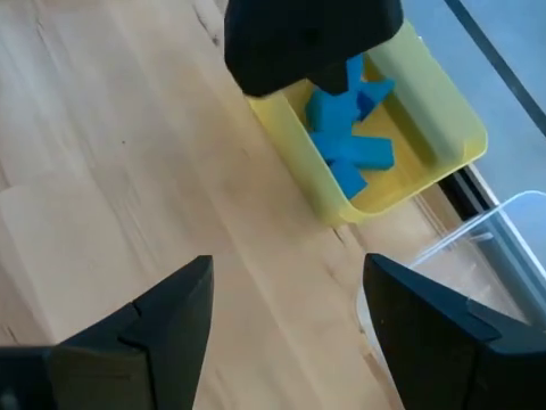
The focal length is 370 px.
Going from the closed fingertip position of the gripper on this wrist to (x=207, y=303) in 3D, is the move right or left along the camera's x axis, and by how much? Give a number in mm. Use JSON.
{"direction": "left", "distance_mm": 23}

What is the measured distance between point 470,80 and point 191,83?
62.93 inches

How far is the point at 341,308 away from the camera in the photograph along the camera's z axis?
0.286m

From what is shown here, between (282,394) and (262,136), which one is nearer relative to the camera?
(282,394)

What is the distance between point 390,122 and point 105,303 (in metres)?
0.281

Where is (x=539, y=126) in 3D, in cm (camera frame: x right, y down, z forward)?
(111.5, -32.6, 157.5)

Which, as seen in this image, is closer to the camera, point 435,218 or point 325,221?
point 325,221

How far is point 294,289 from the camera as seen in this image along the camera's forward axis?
28.2cm

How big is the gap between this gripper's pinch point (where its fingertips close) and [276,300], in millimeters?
175

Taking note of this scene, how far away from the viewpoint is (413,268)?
30.5 centimetres

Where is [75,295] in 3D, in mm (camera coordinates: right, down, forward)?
(-136, 62, 248)

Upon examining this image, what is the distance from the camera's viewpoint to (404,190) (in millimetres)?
324

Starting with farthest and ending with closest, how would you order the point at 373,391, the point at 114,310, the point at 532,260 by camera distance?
the point at 532,260 → the point at 373,391 → the point at 114,310

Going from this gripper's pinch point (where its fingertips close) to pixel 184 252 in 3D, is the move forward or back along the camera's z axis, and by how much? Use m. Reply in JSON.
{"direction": "forward", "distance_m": 0.163}

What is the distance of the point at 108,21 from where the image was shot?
0.318 m

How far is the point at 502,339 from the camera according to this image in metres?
0.060

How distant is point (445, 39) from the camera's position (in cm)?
161.5

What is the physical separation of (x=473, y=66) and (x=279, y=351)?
172.8cm

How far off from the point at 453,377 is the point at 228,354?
21.5cm

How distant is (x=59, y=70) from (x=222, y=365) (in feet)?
0.872

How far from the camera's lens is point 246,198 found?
0.296 meters

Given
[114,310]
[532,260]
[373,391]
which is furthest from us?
[532,260]

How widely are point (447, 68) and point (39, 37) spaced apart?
161.5 centimetres

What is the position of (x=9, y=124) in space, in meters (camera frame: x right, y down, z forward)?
(-0.202, -0.061, 0.273)

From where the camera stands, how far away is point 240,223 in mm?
289

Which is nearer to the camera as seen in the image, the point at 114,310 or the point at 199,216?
the point at 114,310

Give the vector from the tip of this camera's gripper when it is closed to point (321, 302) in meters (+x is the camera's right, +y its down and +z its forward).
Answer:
(0.030, 0.056, 0.174)
